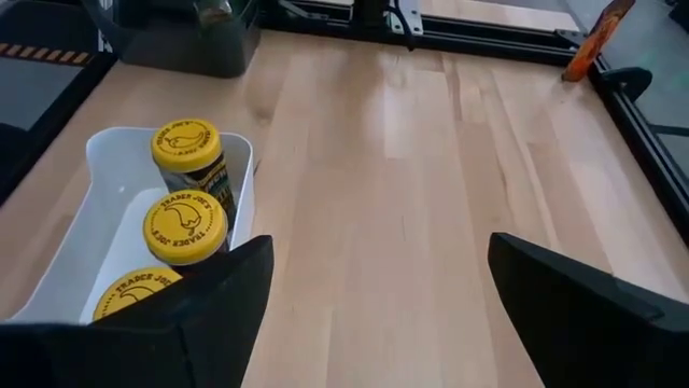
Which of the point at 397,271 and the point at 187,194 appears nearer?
the point at 187,194

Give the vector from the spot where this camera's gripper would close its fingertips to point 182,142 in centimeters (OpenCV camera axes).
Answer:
(-12.7, -5.5, 14.5)

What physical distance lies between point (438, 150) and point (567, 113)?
0.226 metres

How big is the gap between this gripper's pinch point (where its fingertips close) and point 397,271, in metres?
0.236

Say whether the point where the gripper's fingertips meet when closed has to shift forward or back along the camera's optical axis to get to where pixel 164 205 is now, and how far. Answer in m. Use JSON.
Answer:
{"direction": "forward", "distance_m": 0.115}

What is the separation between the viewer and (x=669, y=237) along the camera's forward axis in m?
0.386

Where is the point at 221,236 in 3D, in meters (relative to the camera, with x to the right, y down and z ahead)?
(-0.076, 0.027, 0.220)

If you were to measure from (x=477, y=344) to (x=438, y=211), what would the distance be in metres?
0.136

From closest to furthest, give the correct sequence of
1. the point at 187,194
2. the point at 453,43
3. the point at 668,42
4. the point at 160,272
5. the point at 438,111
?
the point at 160,272 → the point at 187,194 → the point at 438,111 → the point at 453,43 → the point at 668,42

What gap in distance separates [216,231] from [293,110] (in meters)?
0.271

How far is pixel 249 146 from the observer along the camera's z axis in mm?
299

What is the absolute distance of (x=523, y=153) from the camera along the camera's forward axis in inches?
17.48

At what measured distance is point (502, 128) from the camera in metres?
0.468

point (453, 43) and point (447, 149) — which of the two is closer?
point (447, 149)

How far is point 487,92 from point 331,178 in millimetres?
289

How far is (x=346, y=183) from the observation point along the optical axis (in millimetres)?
390

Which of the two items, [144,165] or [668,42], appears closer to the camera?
[144,165]

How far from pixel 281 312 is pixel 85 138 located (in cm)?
30.5

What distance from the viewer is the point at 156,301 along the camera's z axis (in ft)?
0.217

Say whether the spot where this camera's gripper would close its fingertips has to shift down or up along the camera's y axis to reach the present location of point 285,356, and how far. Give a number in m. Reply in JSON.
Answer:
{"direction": "down", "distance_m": 0.113}

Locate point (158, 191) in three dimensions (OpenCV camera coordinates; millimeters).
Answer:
(-186, -2, 353)

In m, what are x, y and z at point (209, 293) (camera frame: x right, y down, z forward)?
(-0.026, 0.020, 0.069)

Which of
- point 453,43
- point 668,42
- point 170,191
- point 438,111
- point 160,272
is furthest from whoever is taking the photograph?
point 668,42

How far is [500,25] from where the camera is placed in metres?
0.602

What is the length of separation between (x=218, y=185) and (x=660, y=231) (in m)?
0.474

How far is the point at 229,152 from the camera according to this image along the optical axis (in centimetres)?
31.2

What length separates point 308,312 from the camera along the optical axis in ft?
0.998
